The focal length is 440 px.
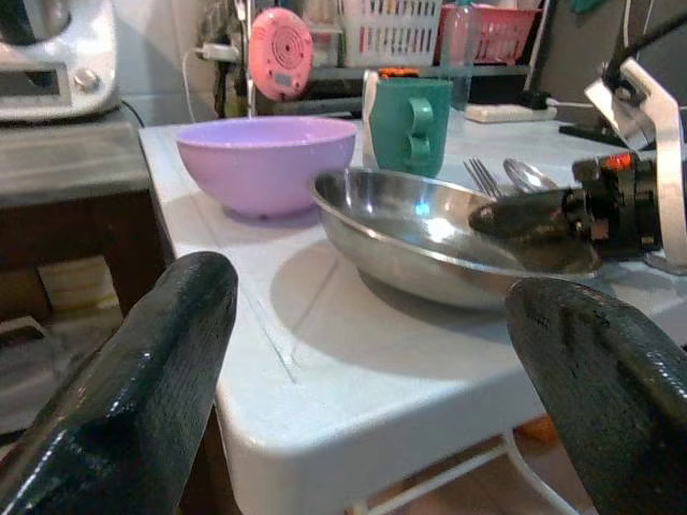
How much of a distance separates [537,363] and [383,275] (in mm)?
123

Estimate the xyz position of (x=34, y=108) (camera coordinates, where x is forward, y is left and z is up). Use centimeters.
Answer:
(71.1, 51.2, 24.0)

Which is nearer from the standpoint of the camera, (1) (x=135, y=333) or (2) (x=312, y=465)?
(1) (x=135, y=333)

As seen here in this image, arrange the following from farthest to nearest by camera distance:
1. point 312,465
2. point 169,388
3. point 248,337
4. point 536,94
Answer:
point 536,94
point 248,337
point 312,465
point 169,388

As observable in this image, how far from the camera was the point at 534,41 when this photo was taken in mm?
1108

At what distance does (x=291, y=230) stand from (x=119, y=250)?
0.302m

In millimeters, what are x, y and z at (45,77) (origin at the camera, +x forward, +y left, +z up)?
(727, 506, 298)

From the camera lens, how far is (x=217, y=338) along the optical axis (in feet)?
0.288

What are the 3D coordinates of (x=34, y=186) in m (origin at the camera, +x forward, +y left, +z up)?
(0.438, 0.316, 0.070)

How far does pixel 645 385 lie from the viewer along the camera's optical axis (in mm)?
62

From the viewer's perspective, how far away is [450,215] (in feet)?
0.995

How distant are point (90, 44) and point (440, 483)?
0.987 metres

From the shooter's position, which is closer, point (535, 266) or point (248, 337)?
point (248, 337)

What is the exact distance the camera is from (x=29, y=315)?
93.7 cm

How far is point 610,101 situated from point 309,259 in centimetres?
19.9

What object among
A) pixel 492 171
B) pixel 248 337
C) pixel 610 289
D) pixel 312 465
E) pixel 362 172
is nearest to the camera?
pixel 312 465

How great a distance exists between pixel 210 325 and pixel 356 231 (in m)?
0.124

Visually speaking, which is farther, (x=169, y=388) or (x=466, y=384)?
(x=466, y=384)

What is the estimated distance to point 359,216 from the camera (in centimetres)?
29.6

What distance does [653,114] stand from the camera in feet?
0.753

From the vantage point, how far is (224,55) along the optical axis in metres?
0.854

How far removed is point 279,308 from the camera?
222 mm

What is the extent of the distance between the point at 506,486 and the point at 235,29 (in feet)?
3.496
